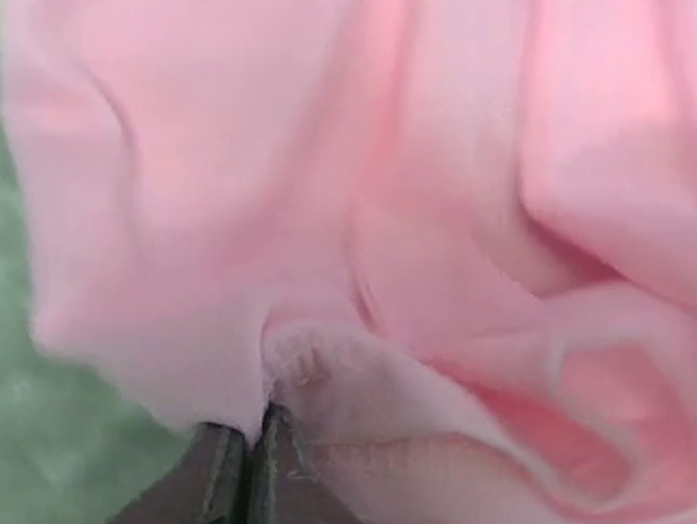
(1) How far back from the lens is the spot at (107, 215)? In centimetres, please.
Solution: 20.7 centimetres.
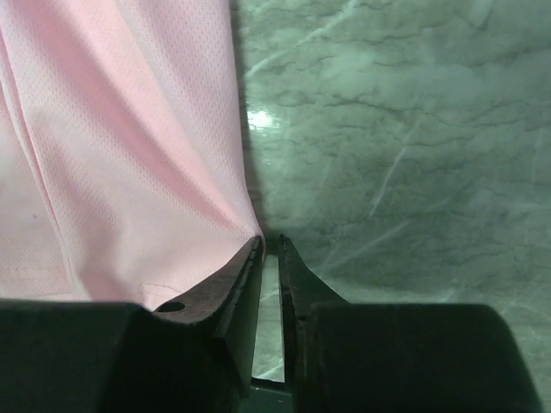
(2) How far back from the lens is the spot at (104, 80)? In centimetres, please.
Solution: 12.8 centimetres.
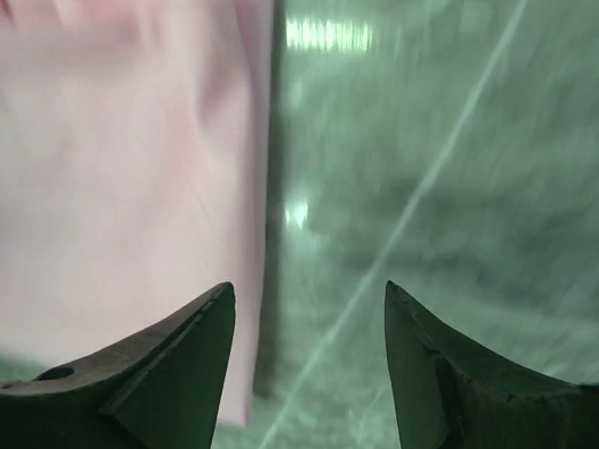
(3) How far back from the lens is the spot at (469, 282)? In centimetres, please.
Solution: 16.9 centimetres.
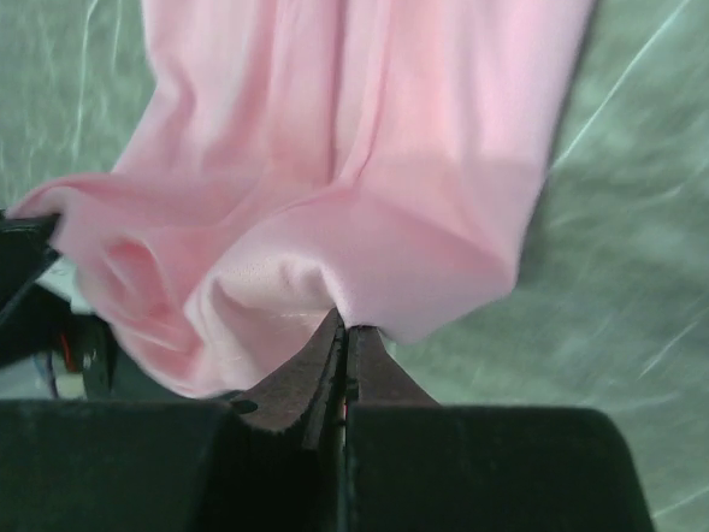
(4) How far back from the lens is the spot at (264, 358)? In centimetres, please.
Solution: 18.4 centimetres.
